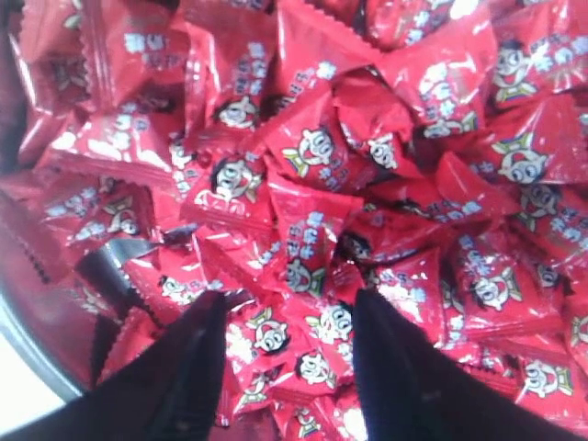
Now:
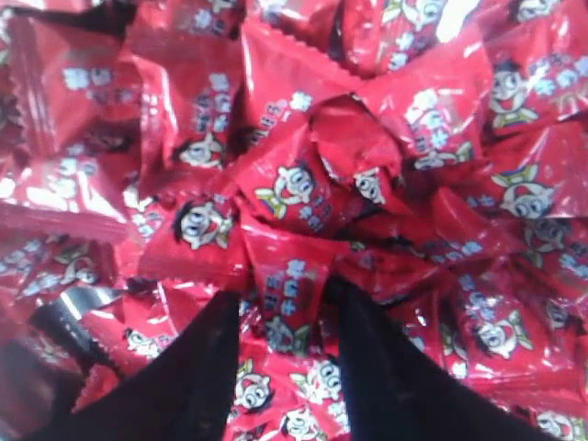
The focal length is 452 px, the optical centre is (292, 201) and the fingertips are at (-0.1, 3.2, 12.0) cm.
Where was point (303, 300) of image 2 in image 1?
[320, 246]
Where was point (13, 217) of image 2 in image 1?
[76, 164]
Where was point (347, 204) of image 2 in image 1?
[362, 169]
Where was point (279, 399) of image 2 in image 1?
[294, 343]
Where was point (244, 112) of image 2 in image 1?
[276, 79]
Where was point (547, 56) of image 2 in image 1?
[547, 36]
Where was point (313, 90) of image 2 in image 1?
[338, 61]
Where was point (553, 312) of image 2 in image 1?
[544, 273]
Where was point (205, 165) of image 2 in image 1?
[239, 126]
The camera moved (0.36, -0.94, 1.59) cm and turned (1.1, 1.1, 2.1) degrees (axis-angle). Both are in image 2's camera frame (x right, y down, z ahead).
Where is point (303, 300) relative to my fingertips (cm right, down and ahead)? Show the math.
Same point in image 1: (320, 246)
Lens distortion: small
Without the rotation = (320, 246) rotated by (-1.1, -1.1, -2.1) degrees = (313, 254)
Shift in y = 254 - 300 = -46 px
Pixels from centre = 254 - 201 = 53 px
Depth = (focal length * move down - pixels from centre * move ahead) / shift = (452 * (-0.94) - 53 * 1.59) / (-46) = (-424.88 - 84.27) / (-46) = -509.15 / (-46) = 11.1 cm
Right of the camera = (x - centre x) * depth / focal length = (303 - 292) * 11.1 / 452 = 0.3 cm
Down from the camera = (y - centre y) * depth / focal length = (300 - 201) * 11.1 / 452 = 2.4 cm
From the fingertips = (right, down, depth) - fingertips = (0.3, 2.4, 11.1) - (-0.1, 3.2, 12.0) = (0.4, -0.8, -0.9) cm
Would closing now pinch that exact spot? maybe
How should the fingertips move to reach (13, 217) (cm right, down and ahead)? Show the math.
Same point in image 1: (76, 164)
Lens distortion: small
Without the rotation = (76, 164) rotated by (-1.1, -1.1, -2.1) degrees = (64, 181)
Shift in x = 64 - 13 = 51 px
Pixels from centre = 64 - 292 = -228 px
Depth = (focal length * move right - pixels from centre * move ahead) / shift = (452 * 0.36 - (-228) * 1.59) / 51 = (162.72 - (-362.52)) / 51 = 525.24 / 51 = 10.3 cm
Right of the camera = (x - centre x) * depth / focal length = (13 - 292) * 10.3 / 452 = -6.4 cm
Down from the camera = (y - centre y) * depth / focal length = (217 - 201) * 10.3 / 452 = 0.4 cm
From the fingertips = (right, down, depth) - fingertips = (-6.4, 0.4, 10.3) - (-0.1, 3.2, 12.0) = (-6.3, -2.8, -1.7) cm
Would closing now pinch that exact spot? no
